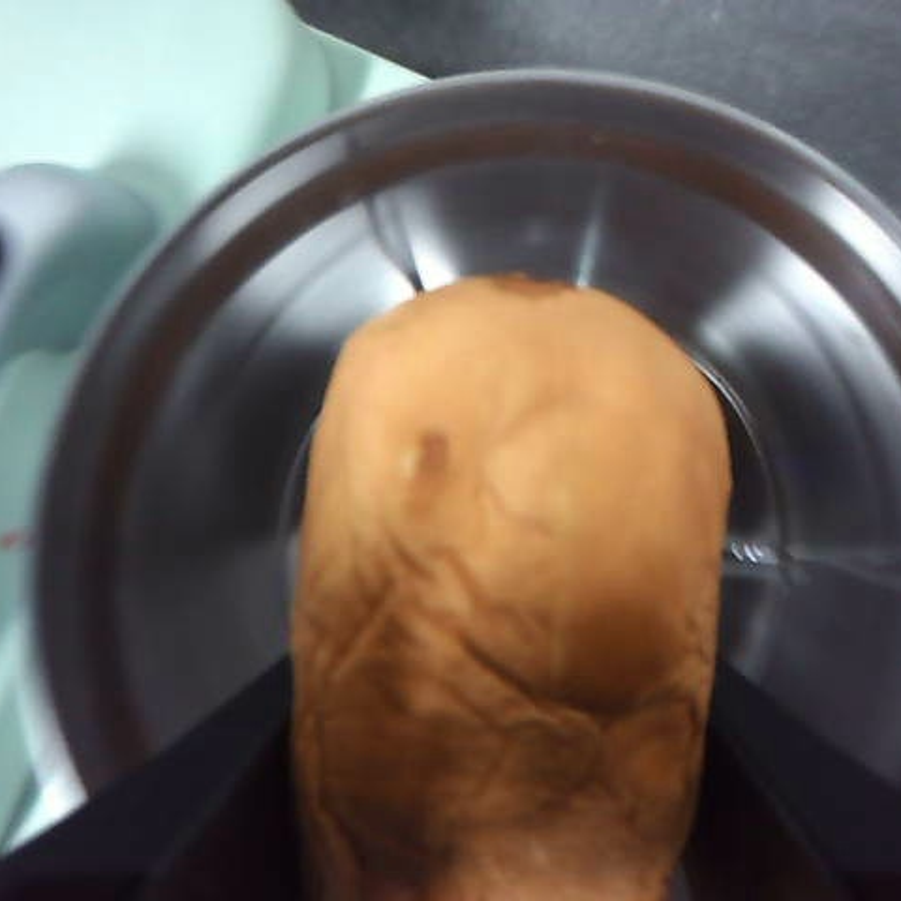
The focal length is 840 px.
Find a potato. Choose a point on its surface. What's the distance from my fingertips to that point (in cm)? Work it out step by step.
Where the fingertips would meet: pixel (496, 651), depth: about 12.3 cm
Potato: pixel (513, 622), depth: about 7.4 cm
Ahead = object depth - fingertip depth = 7.4 - 12.3 = -4.9 cm
Right of the fingertips: about 0.1 cm
Down from the fingertips: about -1.4 cm
Total distance = sqrt(ahead^2 + right^2 + down^2) = sqrt((-4.9)^2 + 0.1^2 + (-1.4)^2) = 5.1 cm
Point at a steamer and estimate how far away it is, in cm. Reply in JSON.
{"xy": [851, 376], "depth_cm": 13.3}
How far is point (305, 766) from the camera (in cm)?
8.4
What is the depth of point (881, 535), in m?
0.141
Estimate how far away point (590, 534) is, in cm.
7.5
